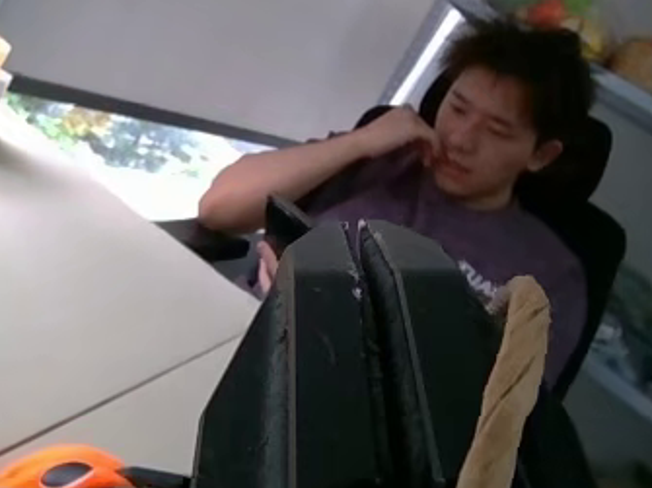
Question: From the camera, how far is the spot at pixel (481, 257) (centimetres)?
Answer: The depth is 109.0 cm.

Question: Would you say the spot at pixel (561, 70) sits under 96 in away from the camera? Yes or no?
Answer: yes

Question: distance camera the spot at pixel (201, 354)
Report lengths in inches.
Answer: I'd estimate 21.5 in.

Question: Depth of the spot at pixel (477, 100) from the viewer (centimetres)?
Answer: 102.2 cm, roughly.

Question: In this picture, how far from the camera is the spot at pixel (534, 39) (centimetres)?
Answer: I'd say 103.2 cm.

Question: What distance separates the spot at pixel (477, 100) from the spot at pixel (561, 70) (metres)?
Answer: About 0.115 m apart.

